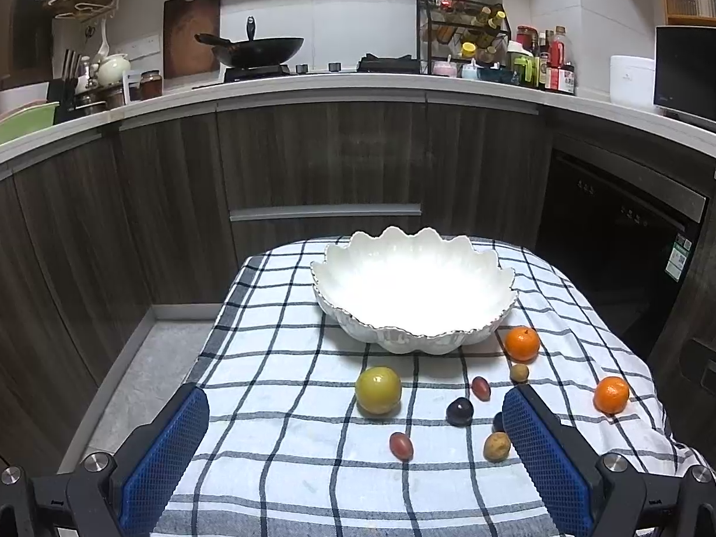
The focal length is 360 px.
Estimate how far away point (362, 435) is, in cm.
33.0
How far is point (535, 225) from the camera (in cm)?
106.9
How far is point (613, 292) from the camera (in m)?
0.703
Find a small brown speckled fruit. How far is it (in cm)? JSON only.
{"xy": [497, 445], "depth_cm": 28.8}
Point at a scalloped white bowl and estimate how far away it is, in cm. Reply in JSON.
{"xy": [400, 292], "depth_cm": 54.7}
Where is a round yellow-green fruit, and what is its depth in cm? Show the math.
Position in the image: (377, 387)
Opposite edges: (378, 367), (378, 416)
Size in the image = 416 - 367 = 49 px
True size ~ 4.9 cm
Distance = focal length * true size / size in the image = 360 * 4.9 / 49 = 36.0 cm
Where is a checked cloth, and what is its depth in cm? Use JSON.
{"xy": [293, 532], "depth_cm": 24.0}
